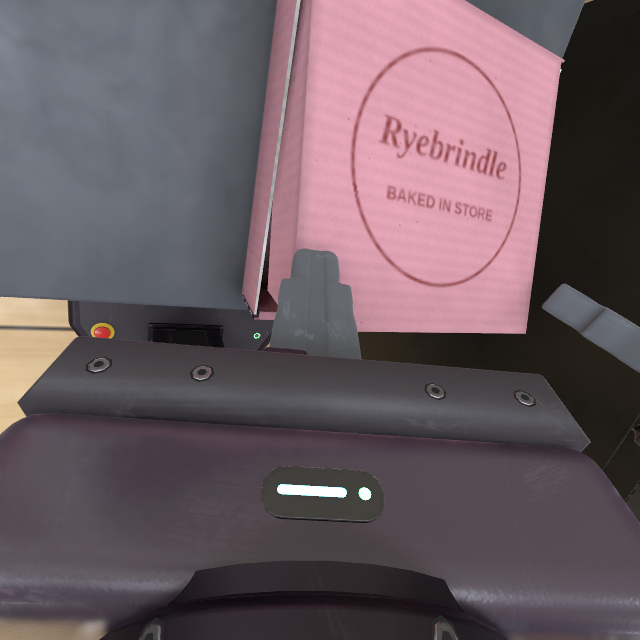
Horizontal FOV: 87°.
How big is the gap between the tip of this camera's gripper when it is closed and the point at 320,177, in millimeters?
52

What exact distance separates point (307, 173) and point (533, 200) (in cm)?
18.2

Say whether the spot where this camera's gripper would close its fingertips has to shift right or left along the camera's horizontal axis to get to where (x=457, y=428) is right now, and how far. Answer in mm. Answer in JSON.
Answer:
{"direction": "right", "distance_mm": 30}

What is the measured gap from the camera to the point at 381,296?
0.202 meters

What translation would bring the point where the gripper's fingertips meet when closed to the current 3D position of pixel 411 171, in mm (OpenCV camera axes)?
(57, -64, 39)

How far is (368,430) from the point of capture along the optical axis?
0.065 metres

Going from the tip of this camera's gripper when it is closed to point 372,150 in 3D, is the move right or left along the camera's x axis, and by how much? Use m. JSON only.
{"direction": "right", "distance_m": 0.032}

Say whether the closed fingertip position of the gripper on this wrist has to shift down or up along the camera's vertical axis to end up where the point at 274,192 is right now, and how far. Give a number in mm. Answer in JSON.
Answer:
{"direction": "up", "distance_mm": 53}

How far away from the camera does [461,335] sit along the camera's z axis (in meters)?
0.783

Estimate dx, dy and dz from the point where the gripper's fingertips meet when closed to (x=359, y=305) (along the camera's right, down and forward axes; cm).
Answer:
(2.6, 1.6, 3.5)

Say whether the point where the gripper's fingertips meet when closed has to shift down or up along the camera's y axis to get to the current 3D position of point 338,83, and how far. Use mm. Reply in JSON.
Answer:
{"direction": "up", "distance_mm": 98}

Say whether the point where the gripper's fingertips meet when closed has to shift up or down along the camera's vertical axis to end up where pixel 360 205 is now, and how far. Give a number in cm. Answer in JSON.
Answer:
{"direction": "up", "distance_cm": 4.0}

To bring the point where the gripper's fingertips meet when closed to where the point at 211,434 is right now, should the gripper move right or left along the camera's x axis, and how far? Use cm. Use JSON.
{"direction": "left", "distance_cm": 1.6}

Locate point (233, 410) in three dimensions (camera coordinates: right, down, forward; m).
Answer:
(-0.016, 0.017, 0.064)

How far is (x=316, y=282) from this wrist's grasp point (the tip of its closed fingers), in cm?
3.2

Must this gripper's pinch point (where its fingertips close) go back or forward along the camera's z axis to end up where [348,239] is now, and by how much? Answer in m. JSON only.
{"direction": "forward", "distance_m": 0.026}

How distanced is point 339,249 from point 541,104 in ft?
0.641

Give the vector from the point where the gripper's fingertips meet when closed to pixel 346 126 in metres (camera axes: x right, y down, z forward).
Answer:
(0.017, -0.079, 0.018)

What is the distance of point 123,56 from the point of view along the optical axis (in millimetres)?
191

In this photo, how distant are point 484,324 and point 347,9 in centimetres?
20.5
